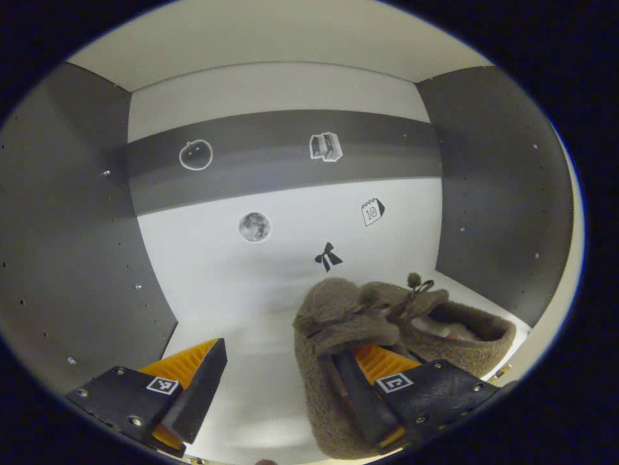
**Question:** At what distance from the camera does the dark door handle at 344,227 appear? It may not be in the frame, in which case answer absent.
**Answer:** absent

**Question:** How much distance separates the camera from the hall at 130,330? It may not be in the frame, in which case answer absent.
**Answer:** absent

